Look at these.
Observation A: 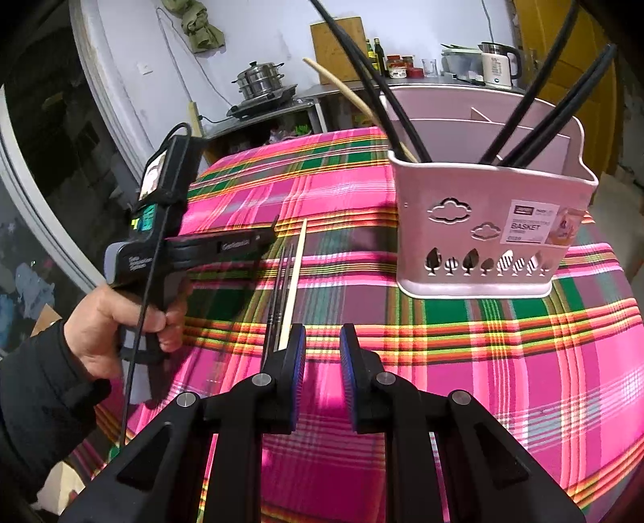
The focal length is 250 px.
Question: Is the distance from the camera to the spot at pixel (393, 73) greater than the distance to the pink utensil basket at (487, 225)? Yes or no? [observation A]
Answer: Yes

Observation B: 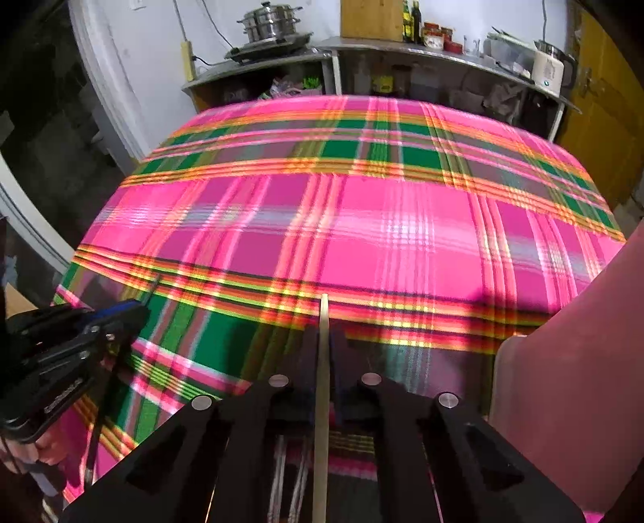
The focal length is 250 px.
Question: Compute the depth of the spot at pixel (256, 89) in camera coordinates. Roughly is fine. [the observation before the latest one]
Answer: The depth of the spot at pixel (256, 89) is 42 in.

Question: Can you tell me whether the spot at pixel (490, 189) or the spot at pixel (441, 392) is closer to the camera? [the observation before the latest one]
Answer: Looking at the spot at pixel (490, 189) and the spot at pixel (441, 392), the camera sits closer to the spot at pixel (490, 189).

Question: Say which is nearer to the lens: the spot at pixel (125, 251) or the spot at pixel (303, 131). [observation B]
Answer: Comparing how far the spot at pixel (125, 251) and the spot at pixel (303, 131) are from the camera, the nearer is the spot at pixel (125, 251).

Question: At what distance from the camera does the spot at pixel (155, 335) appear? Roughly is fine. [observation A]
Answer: The image puts the spot at pixel (155, 335) at a depth of 6 in.

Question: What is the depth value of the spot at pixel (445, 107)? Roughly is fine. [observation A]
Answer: The distance from the camera to the spot at pixel (445, 107) is 6 in.

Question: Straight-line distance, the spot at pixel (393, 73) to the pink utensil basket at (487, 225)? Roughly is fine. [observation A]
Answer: The straight-line distance between the spot at pixel (393, 73) and the pink utensil basket at (487, 225) is 56 in.

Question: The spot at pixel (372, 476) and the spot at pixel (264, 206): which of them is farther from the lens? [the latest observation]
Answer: Between the spot at pixel (372, 476) and the spot at pixel (264, 206), the object deeper in the scene is the spot at pixel (264, 206).

